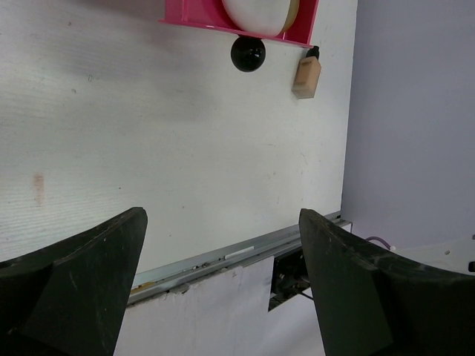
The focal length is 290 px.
In real life, the tan bottle is about 0.10 meters long.
The physical width of the tan bottle comes out to 0.04 meters.
The tan bottle appears at a camera distance of 0.51 meters.
The Euclidean distance from the black knob near (248, 51) to the tan bottle near (309, 70) measures 0.31 meters.
